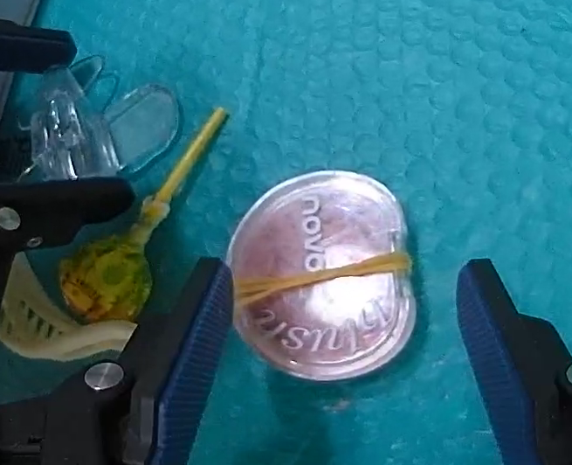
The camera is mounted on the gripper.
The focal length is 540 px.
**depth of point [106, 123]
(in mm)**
179 mm

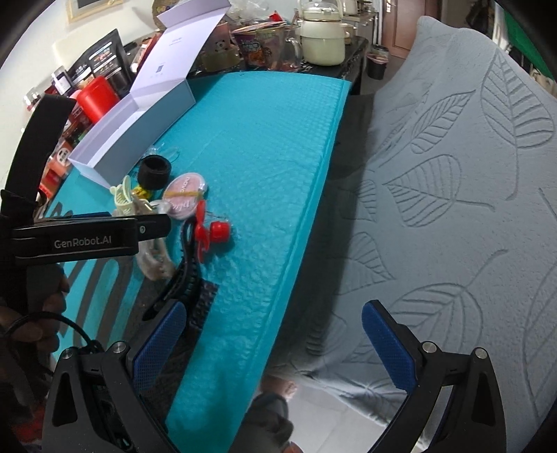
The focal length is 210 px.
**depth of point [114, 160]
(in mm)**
238 mm

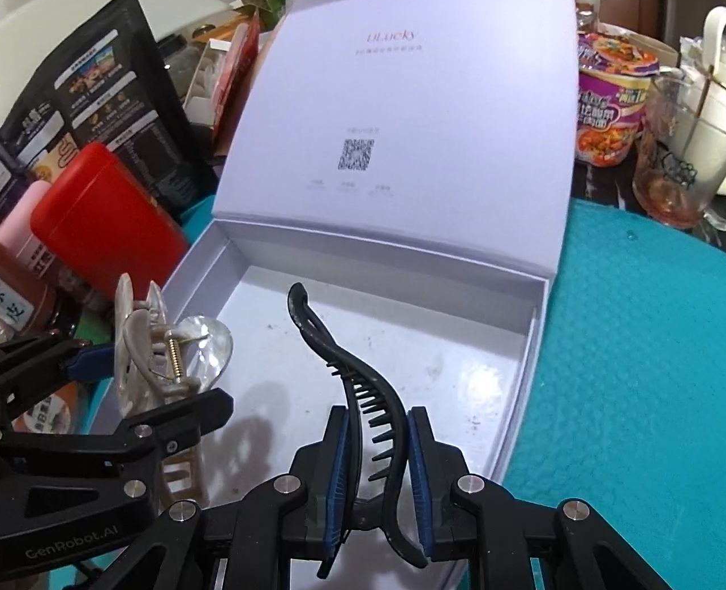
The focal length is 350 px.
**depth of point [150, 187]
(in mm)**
295 mm

